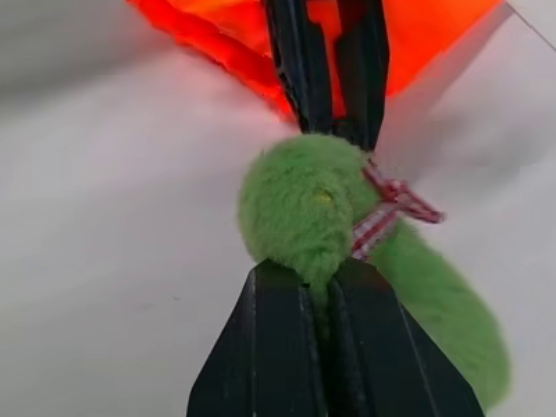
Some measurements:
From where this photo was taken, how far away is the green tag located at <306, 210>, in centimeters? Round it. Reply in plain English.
The range from the camera to the green tag located at <306, 210> is 9 cm.

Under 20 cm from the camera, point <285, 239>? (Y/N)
Y

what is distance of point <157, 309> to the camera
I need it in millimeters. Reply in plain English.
Point <157, 309> has a depth from the camera of 189 mm.

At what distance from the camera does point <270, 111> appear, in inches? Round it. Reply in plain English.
The estimated depth of point <270, 111> from the camera is 10 in.

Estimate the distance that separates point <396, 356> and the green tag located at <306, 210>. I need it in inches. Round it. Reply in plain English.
Point <396, 356> and the green tag located at <306, 210> are 1 in apart.

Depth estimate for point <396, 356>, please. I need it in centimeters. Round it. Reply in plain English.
The camera sees point <396, 356> at a depth of 7 cm.

